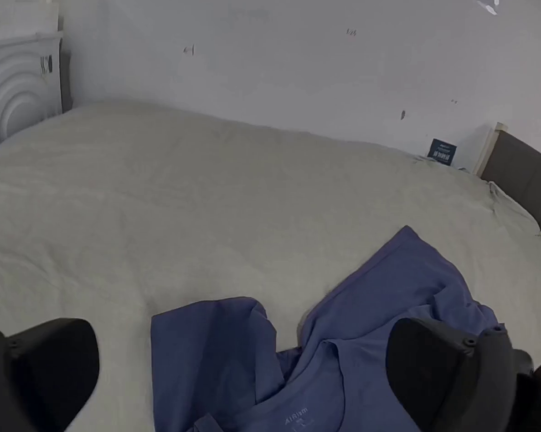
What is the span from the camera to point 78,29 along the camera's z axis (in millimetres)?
743

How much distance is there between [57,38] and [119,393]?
1264mm

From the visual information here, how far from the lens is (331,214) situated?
0.540 meters

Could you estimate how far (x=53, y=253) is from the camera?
0.939ft

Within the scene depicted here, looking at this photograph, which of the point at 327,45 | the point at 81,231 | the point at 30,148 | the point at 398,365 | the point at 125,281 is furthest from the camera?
the point at 327,45

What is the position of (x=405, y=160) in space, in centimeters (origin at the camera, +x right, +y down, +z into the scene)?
(58.4, -22.6, 100.0)

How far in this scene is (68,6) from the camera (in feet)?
2.168

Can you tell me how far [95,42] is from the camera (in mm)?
798

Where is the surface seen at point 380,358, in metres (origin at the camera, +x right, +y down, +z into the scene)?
(0.146, 0.186, 0.289)

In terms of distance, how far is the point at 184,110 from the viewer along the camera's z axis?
96.7 centimetres

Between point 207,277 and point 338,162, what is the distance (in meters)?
0.615

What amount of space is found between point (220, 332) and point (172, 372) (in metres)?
0.070

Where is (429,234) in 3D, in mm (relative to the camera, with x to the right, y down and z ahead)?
(386, 52, 556)

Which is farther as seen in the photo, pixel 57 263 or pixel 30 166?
pixel 30 166

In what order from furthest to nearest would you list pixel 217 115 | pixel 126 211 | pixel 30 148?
1. pixel 217 115
2. pixel 30 148
3. pixel 126 211

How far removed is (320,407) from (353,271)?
233 millimetres

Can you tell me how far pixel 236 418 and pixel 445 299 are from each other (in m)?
0.381

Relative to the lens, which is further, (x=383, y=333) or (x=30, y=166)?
(x=30, y=166)

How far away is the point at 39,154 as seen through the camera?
456 mm

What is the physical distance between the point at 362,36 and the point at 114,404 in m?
1.251

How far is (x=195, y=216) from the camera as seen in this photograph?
0.436m

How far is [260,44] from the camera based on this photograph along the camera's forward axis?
0.872 meters

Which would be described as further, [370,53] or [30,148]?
[370,53]
